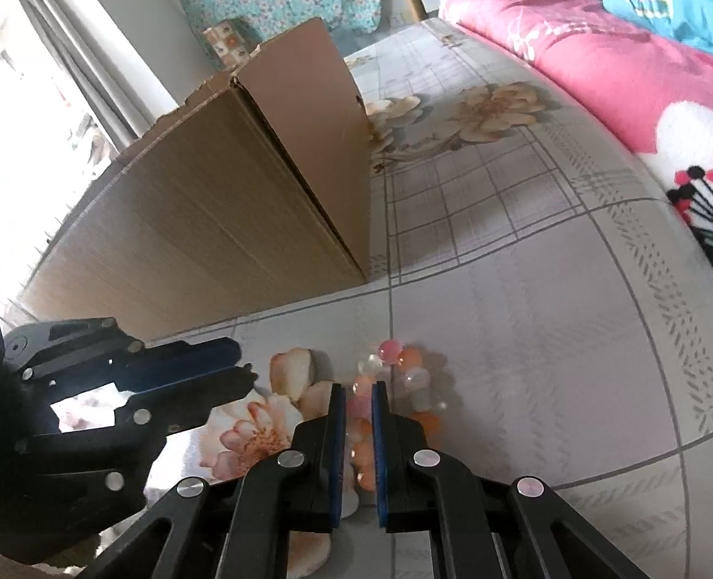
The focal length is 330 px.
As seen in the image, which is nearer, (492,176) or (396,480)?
(396,480)

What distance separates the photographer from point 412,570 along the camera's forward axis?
0.08 m

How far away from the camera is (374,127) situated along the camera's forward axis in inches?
10.56

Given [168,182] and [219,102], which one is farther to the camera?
[168,182]

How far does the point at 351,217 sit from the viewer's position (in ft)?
0.52

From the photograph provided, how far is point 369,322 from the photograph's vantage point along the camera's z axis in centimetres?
15.2

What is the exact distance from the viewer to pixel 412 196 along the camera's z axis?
0.619 ft

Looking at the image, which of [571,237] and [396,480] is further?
[571,237]

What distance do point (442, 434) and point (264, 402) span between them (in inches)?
3.50

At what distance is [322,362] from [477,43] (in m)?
0.39

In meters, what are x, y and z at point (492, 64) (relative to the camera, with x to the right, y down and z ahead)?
(0.123, -0.213, 0.237)

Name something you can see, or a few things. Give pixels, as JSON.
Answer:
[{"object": "pink blanket", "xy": [623, 68]}, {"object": "bead bracelet", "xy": [408, 364]}]

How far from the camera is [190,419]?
0.360 ft

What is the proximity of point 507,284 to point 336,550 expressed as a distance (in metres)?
0.12

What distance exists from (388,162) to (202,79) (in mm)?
2031

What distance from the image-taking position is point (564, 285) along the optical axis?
10.7 centimetres

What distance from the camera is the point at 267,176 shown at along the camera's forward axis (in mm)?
111

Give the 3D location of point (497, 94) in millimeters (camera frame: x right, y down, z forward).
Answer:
(103, -147, 200)
